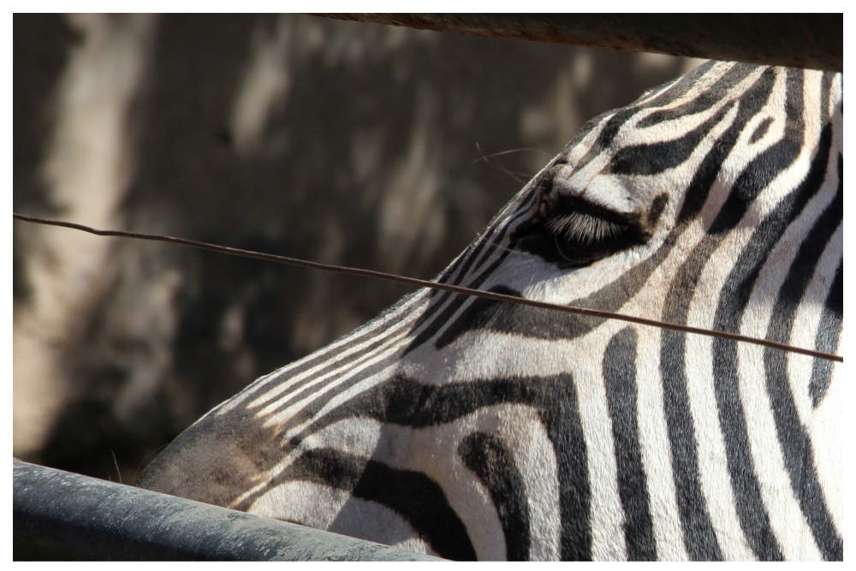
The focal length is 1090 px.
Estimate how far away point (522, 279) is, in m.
0.795
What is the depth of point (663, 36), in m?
0.501
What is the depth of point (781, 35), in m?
0.478
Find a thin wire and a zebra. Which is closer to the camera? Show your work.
Thin wire: pixel (431, 284), depth ≈ 62.0 cm
Zebra: pixel (586, 385), depth ≈ 74.4 cm
Depths: 62.0 < 74.4
Closer to the camera: thin wire
